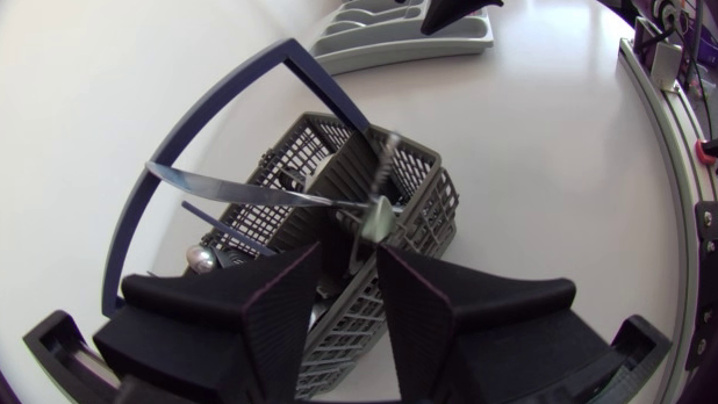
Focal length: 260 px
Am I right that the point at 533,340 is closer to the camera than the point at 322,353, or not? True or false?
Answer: True.
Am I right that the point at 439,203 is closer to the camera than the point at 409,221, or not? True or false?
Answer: False.
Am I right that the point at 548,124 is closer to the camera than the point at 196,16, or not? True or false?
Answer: True.
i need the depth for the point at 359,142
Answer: About 19.6 cm.
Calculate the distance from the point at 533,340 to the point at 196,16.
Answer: About 84.2 cm.
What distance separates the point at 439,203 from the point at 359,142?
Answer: About 7.5 cm.
